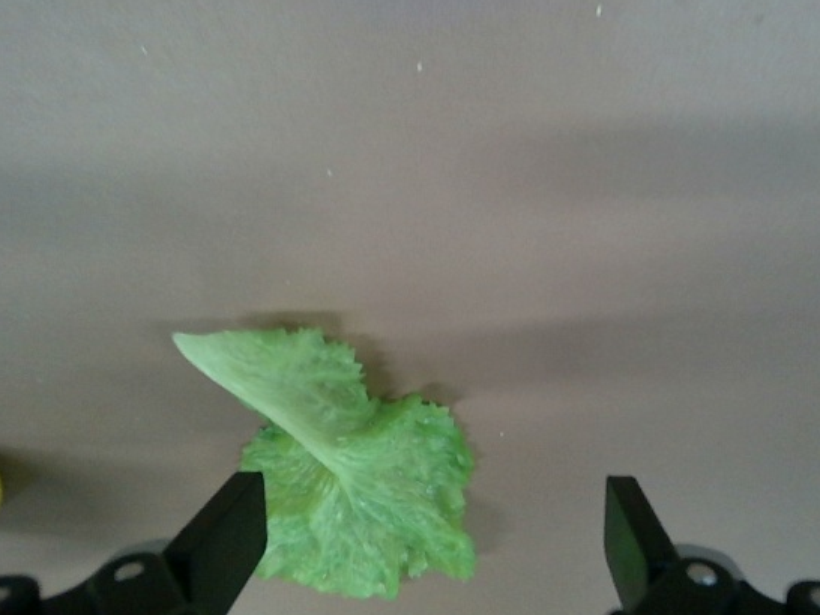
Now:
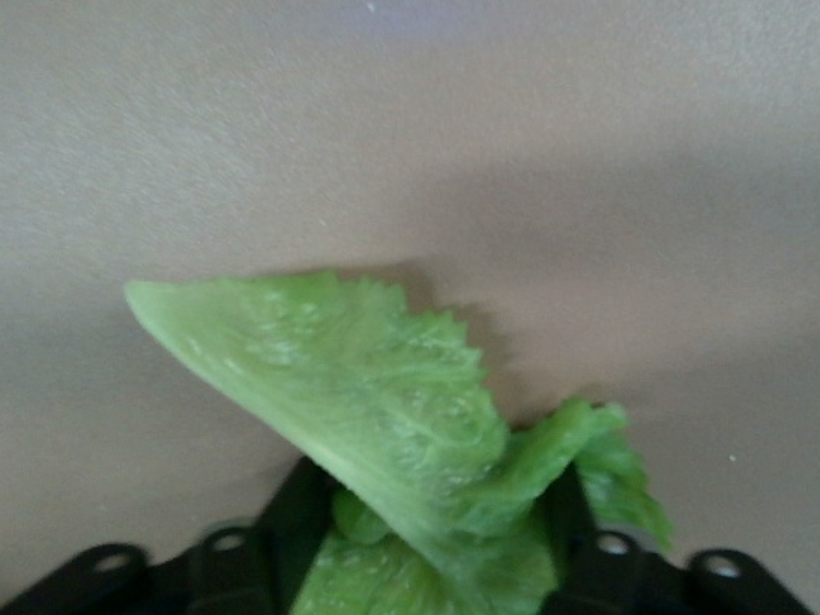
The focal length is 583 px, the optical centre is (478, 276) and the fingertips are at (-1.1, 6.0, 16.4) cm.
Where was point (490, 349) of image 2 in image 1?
[370, 360]
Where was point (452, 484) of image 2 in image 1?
[342, 429]
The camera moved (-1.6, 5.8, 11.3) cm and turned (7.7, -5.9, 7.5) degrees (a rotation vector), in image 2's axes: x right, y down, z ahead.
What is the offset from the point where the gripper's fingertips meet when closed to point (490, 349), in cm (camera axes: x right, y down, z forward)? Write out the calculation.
In image 1: (370, 360)
Lens distortion: small
Corrected for the turn = (370, 360) rotated by (-7.7, 5.9, -7.5) degrees = (446, 450)
Shift in y = 450 - 349 = 101 px
Pixels from centre = 450 - 276 = 174 px
Depth = (focal length * move down - pixels from centre * move ahead) / shift = (583 * 5.8 - 174 * 11.3) / 101 = (3381.4 - 1966.2) / 101 = 1415.2 / 101 = 14.0 cm
Right of the camera = (x - centre x) * depth / focal length = (490 - 478) * 14.0 / 583 = 0.3 cm
Down from the camera = (y - centre y) * depth / focal length = (349 - 276) * 14.0 / 583 = 1.8 cm
Offset = (right, down, depth) - fingertips = (0.3, 1.8, 14.0) - (-1.1, 6.0, 16.4) = (1.4, -4.2, -2.4) cm
Would closing now pinch that exact spot? no
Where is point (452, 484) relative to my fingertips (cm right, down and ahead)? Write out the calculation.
In image 1: (342, 429)
Lens distortion: small
Corrected for the turn = (342, 429) rotated by (-7.7, 5.9, -7.5) degrees = (426, 526)
Shift in y = 526 - 484 = 42 px
Pixels from centre = 526 - 276 = 250 px
Depth = (focal length * move down - pixels from centre * move ahead) / shift = (583 * 5.8 - 250 * 11.3) / 42 = (3381.4 - 2825) / 42 = 556.4 / 42 = 13.2 cm
Right of the camera = (x - centre x) * depth / focal length = (452 - 478) * 13.2 / 583 = -0.6 cm
Down from the camera = (y - centre y) * depth / focal length = (484 - 276) * 13.2 / 583 = 4.7 cm
Offset = (right, down, depth) - fingertips = (-0.6, 4.7, 13.2) - (-1.1, 6.0, 16.4) = (0.5, -1.3, -3.2) cm
Would closing now pinch that exact spot? maybe
